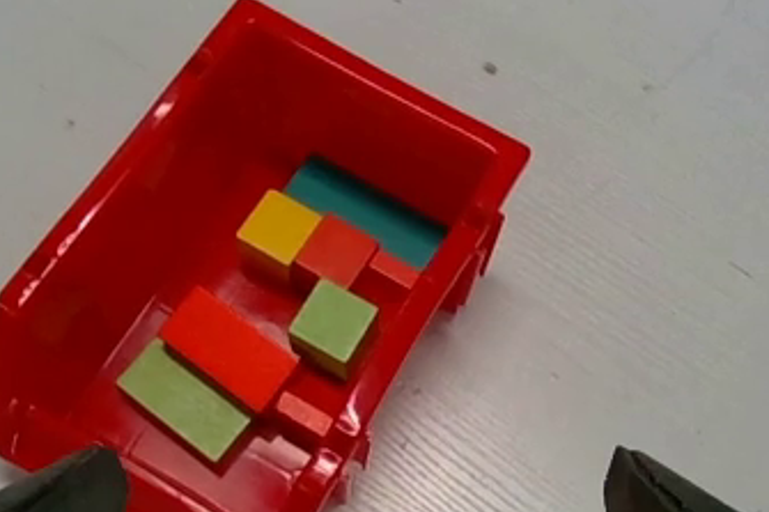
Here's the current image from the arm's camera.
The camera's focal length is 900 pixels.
need width of the yellow cube @ (281, 226)
I need it in centimeters.
2.4 centimeters
Distance of the red plastic tray @ (106, 256) relative to the red cube @ (338, 251)?
A) 8.6 centimeters
B) 5.2 centimeters
A
Guess how far the yellow cube @ (281, 226) is from the lens.
A) 75.1 centimeters
B) 34.7 centimeters
B
